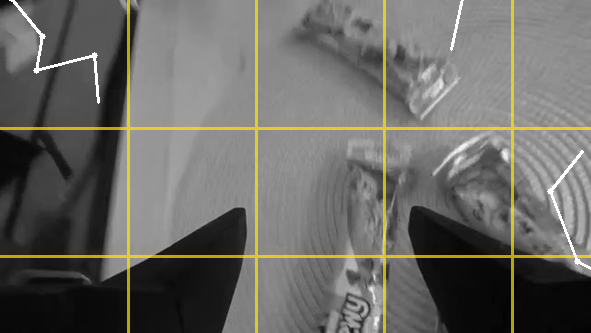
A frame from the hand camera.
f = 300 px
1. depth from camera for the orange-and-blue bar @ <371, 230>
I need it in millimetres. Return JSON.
{"result_mm": 164}
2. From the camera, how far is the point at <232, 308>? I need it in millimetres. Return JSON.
{"result_mm": 182}
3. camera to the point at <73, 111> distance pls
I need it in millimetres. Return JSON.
{"result_mm": 302}
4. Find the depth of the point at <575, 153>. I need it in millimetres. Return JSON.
{"result_mm": 162}
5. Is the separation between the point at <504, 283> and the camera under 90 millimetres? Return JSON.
{"result": true}
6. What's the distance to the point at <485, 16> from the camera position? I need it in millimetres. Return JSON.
{"result_mm": 210}
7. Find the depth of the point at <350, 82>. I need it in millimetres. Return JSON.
{"result_mm": 219}
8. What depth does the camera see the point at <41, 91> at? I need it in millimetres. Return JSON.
{"result_mm": 336}
